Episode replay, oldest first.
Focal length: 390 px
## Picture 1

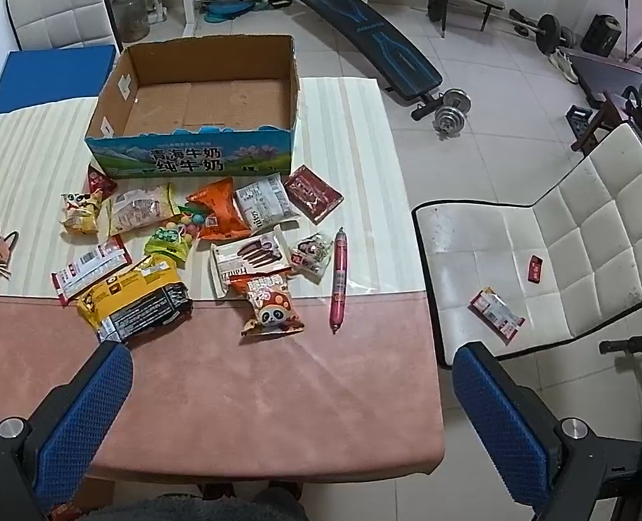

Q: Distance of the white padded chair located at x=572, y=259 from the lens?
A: 82.2 centimeters.
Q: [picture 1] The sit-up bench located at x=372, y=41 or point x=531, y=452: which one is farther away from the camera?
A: The sit-up bench located at x=372, y=41.
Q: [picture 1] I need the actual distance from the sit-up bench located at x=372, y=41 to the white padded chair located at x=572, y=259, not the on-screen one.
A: 133.3 centimeters.
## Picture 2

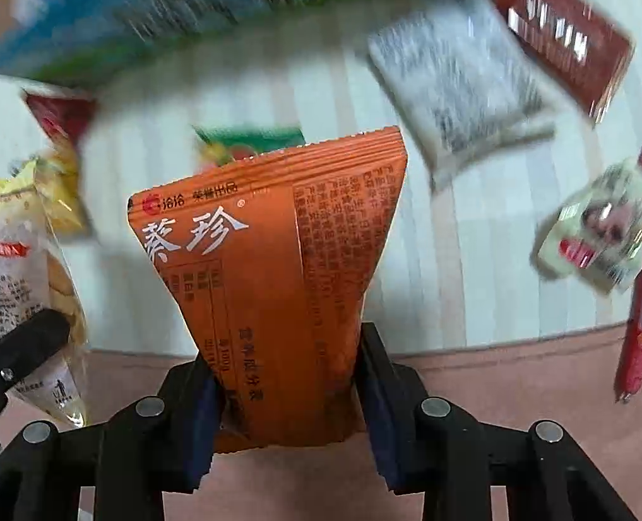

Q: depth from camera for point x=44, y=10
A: 12.7 centimeters.
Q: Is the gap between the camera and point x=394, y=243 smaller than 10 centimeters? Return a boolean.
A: False
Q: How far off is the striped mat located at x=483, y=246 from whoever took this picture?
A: 19.9 centimeters.
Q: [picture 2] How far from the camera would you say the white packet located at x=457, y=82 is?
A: 18.8 centimeters.
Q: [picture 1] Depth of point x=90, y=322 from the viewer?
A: 47.9 centimeters.
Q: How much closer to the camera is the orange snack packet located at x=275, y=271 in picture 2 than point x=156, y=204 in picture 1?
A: 44.4 centimeters.
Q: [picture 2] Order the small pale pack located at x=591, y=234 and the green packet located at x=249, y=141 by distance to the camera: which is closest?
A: The small pale pack.
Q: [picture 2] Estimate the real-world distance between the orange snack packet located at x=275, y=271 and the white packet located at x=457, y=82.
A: 16.8 centimeters.
